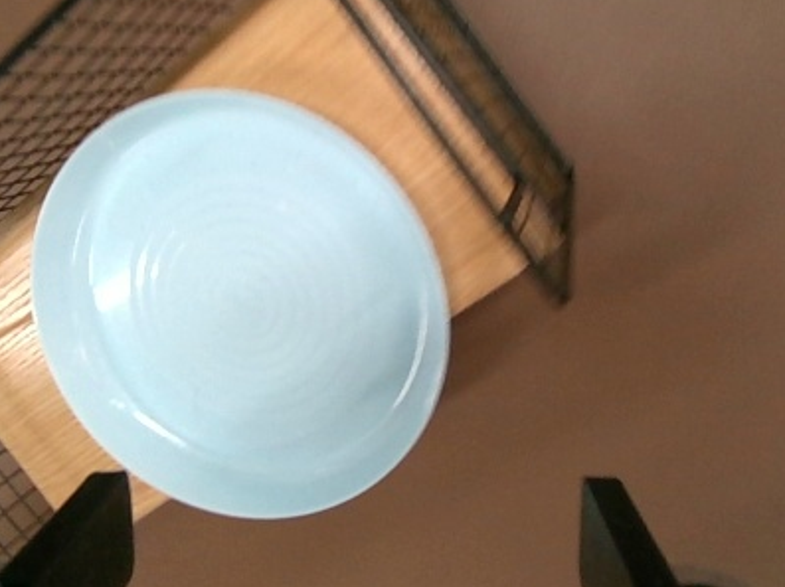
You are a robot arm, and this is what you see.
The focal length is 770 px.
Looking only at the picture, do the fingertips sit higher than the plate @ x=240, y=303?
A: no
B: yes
A
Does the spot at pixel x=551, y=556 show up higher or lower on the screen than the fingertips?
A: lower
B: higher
A
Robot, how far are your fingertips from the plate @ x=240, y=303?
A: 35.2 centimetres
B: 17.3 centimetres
B
